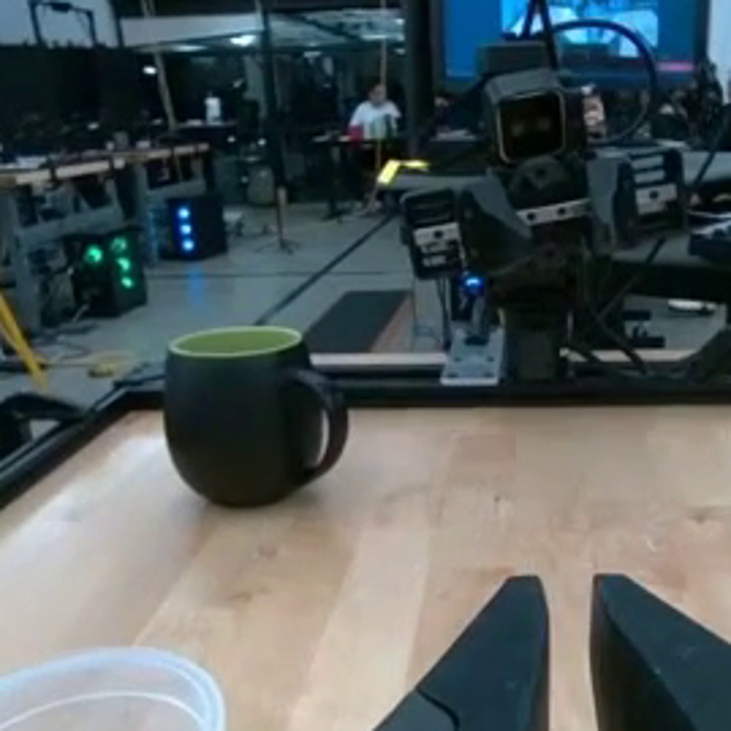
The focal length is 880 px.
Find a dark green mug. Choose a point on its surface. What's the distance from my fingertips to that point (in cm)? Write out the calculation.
Where the fingertips would meet: at (562, 603), depth ≈ 11.0 cm
Dark green mug: at (251, 403), depth ≈ 54.9 cm
Ahead = object depth - fingertip depth = 54.9 - 11.0 = 43.9 cm
Right of the fingertips ≈ -15.3 cm
Down from the fingertips ≈ -4.8 cm
Straight-line distance = √(ahead² + right² + down²) = √(43.9² + (-15.3)² + (-4.8)²) = 46.7 cm
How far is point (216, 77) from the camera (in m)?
4.927
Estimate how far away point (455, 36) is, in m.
1.206
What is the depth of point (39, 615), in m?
0.467
